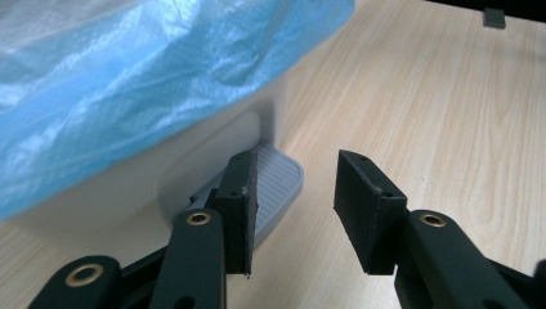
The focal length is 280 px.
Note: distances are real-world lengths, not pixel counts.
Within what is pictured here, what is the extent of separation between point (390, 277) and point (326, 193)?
0.060 m

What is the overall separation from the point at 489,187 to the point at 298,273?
140 mm

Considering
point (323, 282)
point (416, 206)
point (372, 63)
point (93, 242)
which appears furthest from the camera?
point (372, 63)

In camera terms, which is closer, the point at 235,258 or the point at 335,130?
the point at 235,258

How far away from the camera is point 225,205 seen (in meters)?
0.072

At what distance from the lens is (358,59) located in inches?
10.90

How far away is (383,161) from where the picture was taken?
0.651 ft

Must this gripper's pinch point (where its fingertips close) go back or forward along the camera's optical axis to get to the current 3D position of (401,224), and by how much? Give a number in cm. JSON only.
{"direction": "back", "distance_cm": 4.1}

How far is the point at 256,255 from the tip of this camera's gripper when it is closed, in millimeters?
69

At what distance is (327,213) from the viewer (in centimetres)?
17.4

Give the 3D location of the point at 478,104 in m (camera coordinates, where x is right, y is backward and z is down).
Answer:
(0.173, -0.233, -0.042)

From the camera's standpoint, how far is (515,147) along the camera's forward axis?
20.4 cm

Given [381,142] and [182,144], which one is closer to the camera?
[182,144]

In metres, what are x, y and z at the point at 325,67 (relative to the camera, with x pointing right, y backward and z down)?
(0.050, -0.270, -0.084)

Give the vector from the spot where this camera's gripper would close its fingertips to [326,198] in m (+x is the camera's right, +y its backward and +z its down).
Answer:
(0.025, -0.067, 0.021)

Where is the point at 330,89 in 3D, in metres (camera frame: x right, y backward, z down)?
(0.051, -0.249, -0.058)

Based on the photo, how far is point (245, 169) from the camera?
89 mm

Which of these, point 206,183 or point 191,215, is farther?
point 206,183

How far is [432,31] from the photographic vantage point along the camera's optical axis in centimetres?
30.8

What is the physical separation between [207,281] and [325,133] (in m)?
0.178

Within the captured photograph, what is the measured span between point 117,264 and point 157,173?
0.208 ft

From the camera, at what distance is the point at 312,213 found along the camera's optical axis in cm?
17.4

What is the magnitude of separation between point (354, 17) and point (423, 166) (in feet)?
0.721

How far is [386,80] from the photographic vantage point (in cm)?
25.6

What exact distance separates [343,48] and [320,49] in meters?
0.025

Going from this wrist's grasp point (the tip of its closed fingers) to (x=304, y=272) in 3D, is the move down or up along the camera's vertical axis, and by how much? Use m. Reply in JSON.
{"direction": "down", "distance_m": 0.057}

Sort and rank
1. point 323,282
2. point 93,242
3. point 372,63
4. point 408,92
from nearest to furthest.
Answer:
1. point 93,242
2. point 323,282
3. point 408,92
4. point 372,63
